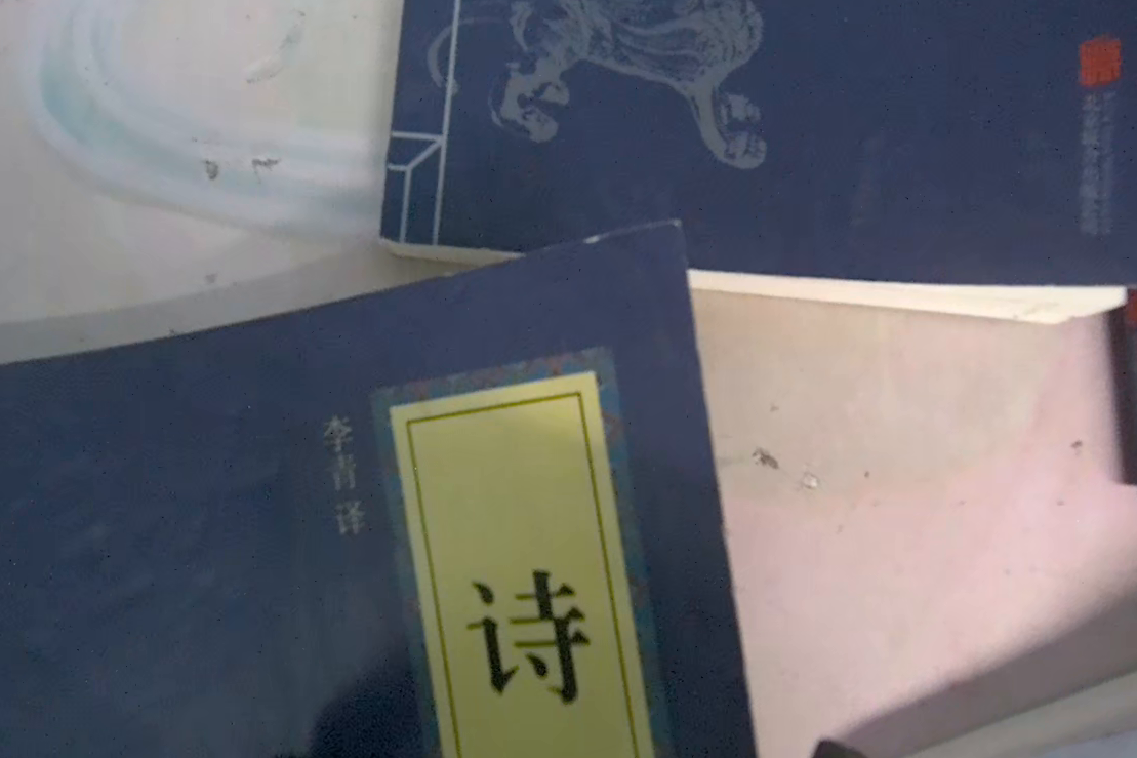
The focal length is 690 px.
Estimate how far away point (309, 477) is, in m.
0.094
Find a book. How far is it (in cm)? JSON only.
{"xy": [794, 4], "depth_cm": 11.7}
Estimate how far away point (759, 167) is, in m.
0.116
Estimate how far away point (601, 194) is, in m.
0.117
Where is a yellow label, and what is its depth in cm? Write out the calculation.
Position in the image: (506, 478)
Endpoints: (431, 687), (638, 656)
Span in the image = √((638 − 431)² + (687 − 656)²) = 209 px
True span ≈ 2.7 cm
Depth = focal length × true span ÷ span in the image = 690 × 2.7 ÷ 209 = 8.9 cm
